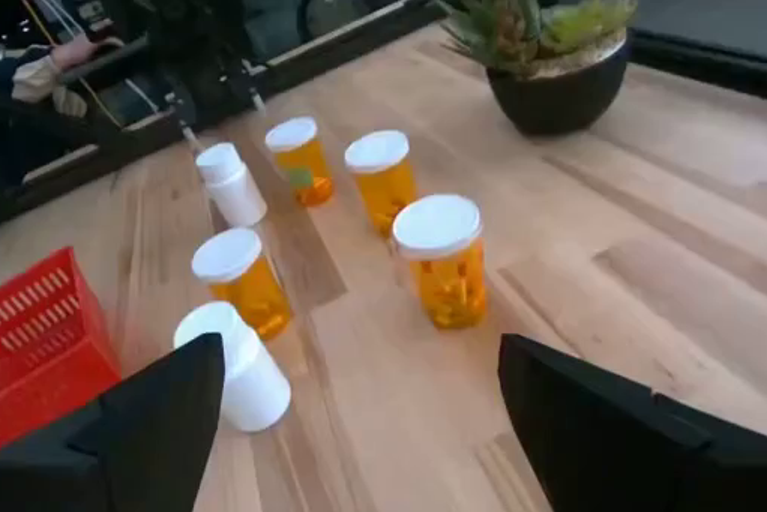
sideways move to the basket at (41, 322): 9.8 in left
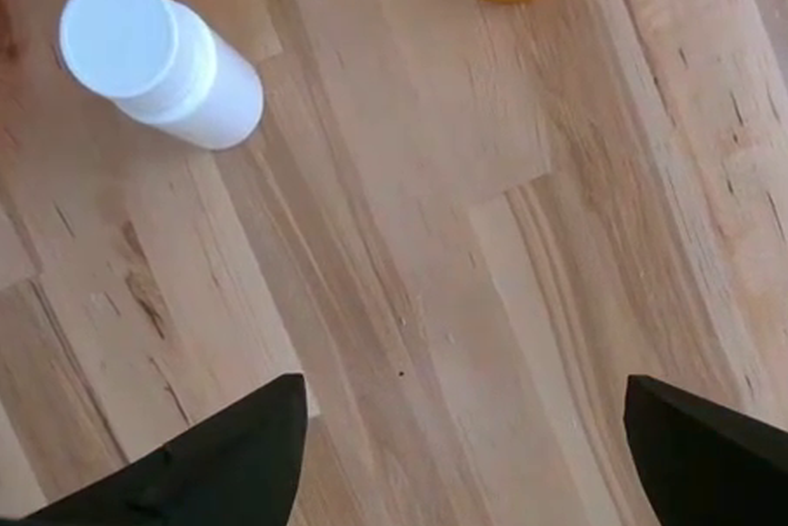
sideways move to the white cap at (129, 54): 3.7 in left
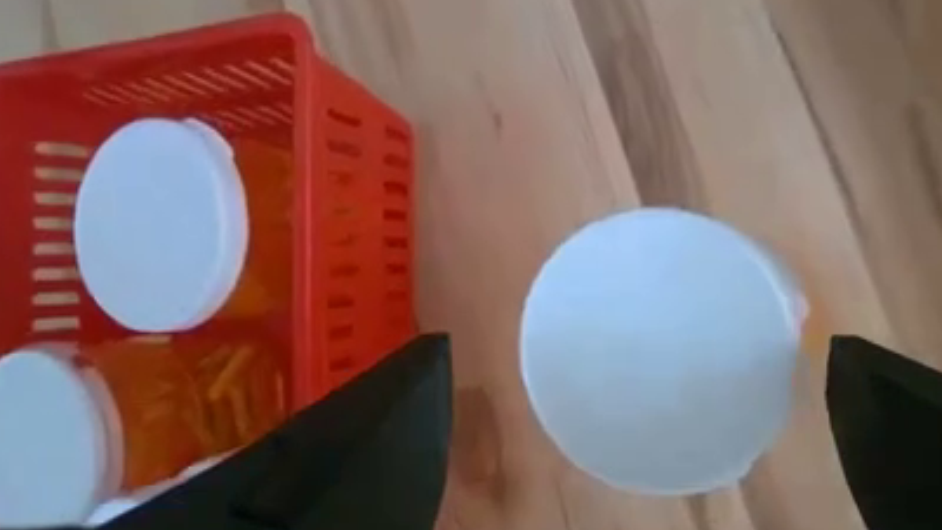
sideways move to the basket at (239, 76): 3.6 in left
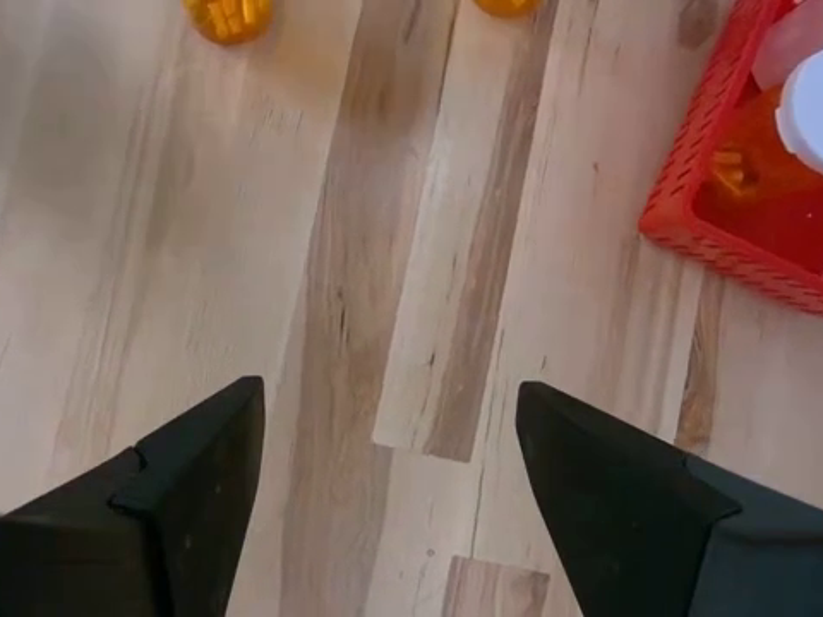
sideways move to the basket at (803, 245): 7.5 in right
